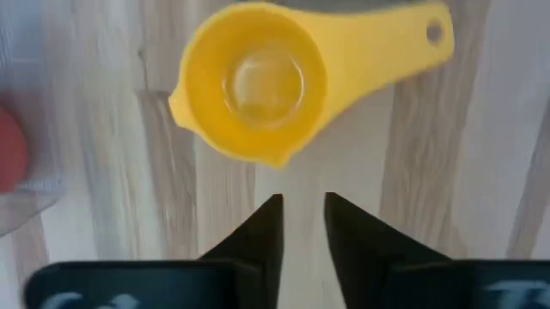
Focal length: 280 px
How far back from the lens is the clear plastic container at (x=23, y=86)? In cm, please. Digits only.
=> 20
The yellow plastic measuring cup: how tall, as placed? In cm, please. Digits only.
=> 5
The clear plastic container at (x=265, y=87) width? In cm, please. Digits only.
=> 5
